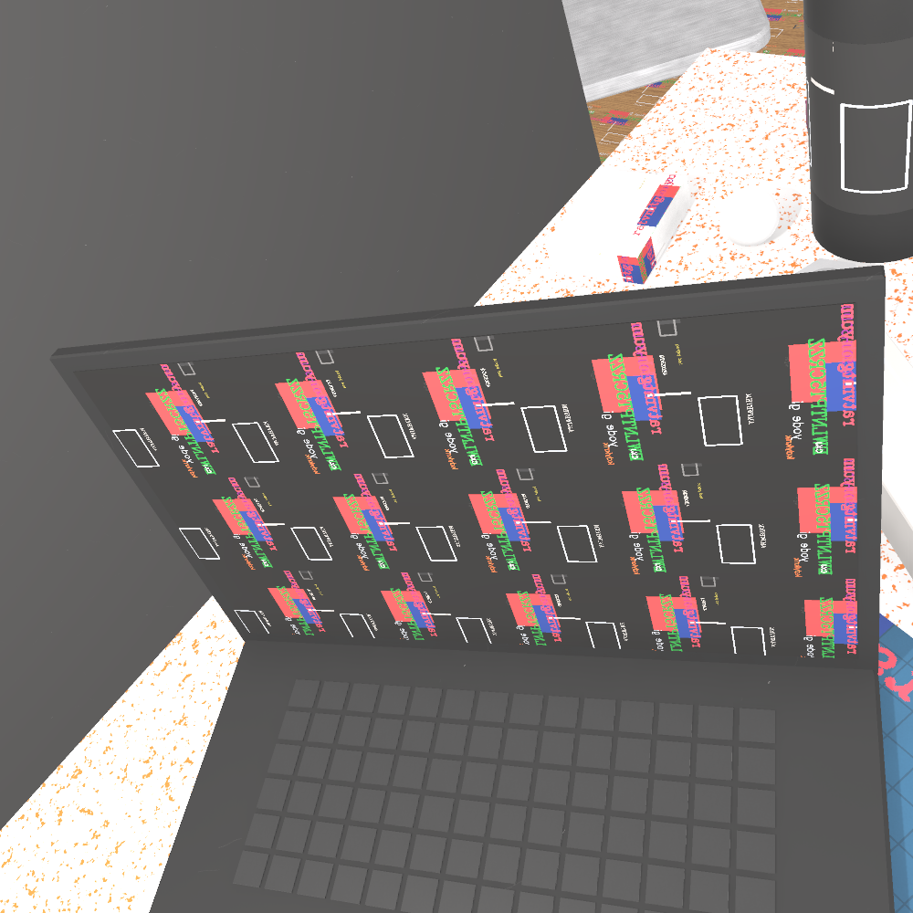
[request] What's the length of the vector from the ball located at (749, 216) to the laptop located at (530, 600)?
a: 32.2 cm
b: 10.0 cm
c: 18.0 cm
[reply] a
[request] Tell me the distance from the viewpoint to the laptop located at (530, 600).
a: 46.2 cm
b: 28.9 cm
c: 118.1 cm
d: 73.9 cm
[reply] a
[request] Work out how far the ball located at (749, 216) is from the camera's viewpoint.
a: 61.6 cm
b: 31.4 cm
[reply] a
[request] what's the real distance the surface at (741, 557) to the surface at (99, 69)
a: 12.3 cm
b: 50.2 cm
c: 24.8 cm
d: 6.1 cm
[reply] b
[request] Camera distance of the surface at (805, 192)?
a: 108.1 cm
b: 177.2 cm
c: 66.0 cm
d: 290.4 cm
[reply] c
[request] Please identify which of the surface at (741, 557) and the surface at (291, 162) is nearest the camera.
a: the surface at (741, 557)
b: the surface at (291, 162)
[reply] a
